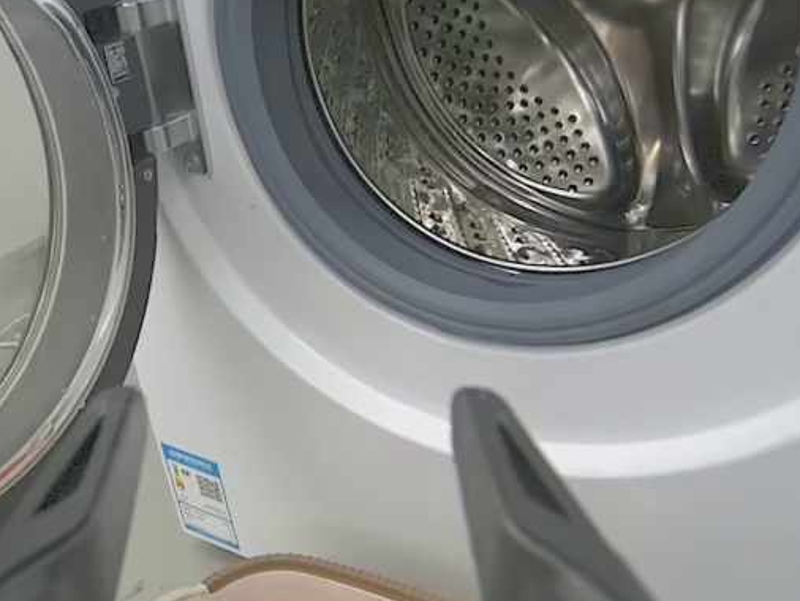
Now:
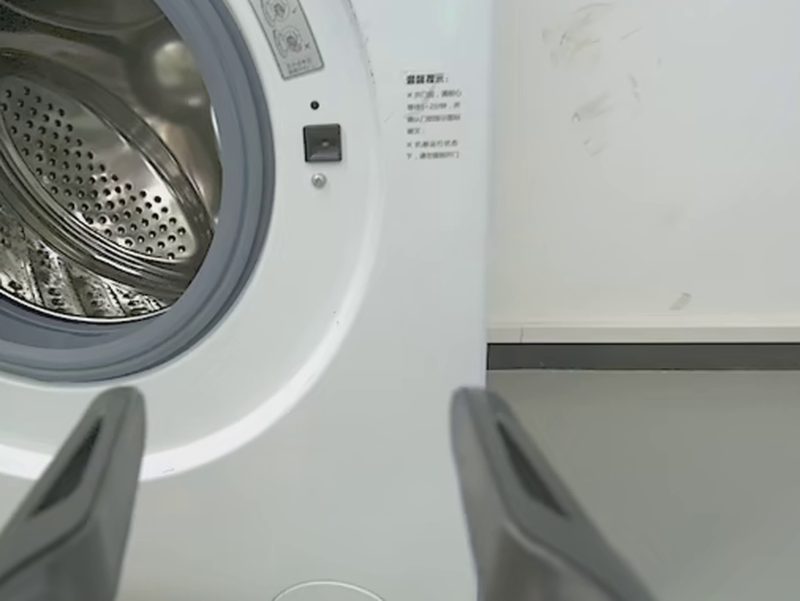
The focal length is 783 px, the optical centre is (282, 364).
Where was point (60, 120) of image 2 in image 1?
[472, 16]
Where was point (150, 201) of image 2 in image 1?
[562, 120]
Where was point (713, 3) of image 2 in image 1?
out of view
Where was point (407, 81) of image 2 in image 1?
out of view
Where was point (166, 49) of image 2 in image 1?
out of view
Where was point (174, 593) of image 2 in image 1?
out of view
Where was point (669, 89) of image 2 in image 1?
out of view
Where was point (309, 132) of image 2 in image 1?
out of view
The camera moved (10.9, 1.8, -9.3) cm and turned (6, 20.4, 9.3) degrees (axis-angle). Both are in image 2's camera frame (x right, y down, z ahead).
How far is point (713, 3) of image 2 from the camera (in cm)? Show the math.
Match in image 1: out of view, so can't triangulate
Estimated depth ≈ 89.9 cm
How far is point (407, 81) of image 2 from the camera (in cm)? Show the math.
Match in image 1: out of view, so can't triangulate
Estimated depth ≈ 42.4 cm
